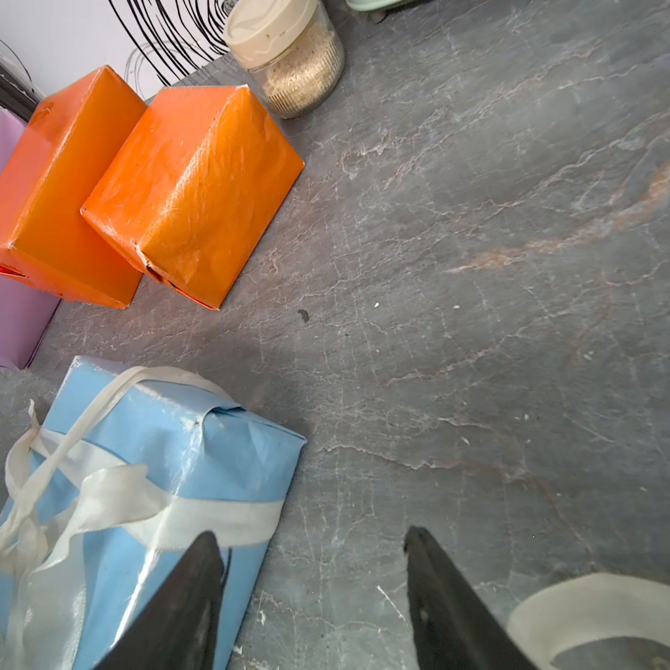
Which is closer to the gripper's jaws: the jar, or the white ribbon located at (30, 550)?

white ribbon

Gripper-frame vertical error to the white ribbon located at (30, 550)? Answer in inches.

down 2.6

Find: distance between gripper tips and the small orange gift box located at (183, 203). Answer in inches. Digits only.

8.7

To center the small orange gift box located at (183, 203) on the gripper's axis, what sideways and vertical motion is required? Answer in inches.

left 3.5, up 1.9

